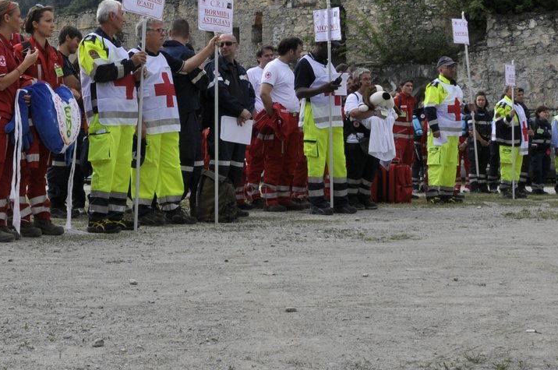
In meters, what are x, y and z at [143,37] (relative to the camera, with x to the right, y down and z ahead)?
(-1.24, -1.36, 8.23)

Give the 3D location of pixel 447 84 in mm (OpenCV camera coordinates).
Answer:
(2444, -1490, 13758)

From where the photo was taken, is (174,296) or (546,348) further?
(174,296)

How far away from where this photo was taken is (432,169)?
13801mm

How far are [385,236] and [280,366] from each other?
4.59 m

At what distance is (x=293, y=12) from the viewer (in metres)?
31.4

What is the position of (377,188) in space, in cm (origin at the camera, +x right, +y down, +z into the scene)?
(136, 3, 1316)

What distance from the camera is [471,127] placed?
674 inches

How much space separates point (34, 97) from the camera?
696 centimetres

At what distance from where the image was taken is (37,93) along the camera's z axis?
6953 mm

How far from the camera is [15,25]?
703cm

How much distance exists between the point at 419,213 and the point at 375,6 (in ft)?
62.2

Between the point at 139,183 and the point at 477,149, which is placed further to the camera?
the point at 477,149

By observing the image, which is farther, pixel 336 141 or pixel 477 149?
pixel 477 149

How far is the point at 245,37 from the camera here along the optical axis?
32.7 metres

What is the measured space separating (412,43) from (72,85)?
20049 mm

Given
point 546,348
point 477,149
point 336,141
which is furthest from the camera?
point 477,149

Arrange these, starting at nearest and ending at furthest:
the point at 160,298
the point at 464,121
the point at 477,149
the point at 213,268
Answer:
the point at 160,298 → the point at 213,268 → the point at 464,121 → the point at 477,149

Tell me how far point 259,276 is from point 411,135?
342 inches

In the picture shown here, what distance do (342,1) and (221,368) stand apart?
1089 inches

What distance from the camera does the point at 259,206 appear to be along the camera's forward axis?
38.6 ft

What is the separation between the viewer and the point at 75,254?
20.4ft

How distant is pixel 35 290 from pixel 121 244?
7.26ft
